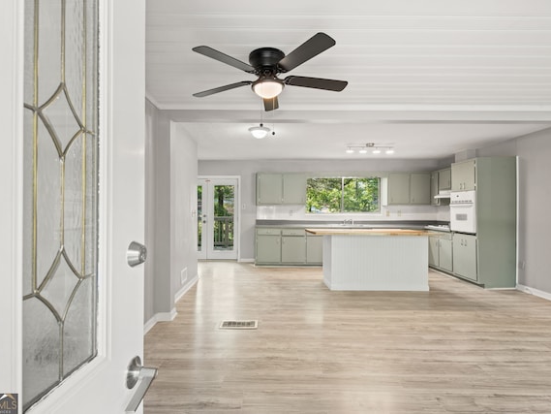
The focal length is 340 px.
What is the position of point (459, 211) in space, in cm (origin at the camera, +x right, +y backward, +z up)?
(324, -617, -9)

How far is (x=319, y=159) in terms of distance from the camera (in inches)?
313

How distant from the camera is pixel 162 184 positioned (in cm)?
393

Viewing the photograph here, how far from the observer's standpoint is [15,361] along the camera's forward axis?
15.1 inches

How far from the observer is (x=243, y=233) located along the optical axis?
26.4 ft

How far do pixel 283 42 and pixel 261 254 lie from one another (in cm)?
553

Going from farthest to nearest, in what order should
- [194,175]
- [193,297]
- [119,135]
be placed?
[194,175], [193,297], [119,135]

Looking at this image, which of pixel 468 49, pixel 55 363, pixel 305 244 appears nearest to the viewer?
pixel 55 363

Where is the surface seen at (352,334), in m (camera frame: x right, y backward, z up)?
(0.75, -3.44, -1.27)

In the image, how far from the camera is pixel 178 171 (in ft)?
15.5

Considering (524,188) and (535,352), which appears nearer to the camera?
(535,352)

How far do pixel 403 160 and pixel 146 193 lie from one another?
20.1 ft

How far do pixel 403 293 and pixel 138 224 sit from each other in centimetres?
519

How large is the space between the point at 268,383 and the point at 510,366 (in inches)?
76.9

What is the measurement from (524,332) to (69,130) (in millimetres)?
4448

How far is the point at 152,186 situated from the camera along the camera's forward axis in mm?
3842

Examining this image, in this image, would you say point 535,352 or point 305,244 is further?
point 305,244

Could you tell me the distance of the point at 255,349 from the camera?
3.05 meters

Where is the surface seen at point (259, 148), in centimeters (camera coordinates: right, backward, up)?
(-33, -671, 113)

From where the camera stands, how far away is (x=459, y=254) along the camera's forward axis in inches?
244

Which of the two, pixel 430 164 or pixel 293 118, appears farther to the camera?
pixel 430 164

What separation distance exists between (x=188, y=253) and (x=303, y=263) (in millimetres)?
2977

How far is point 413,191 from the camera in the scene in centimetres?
781
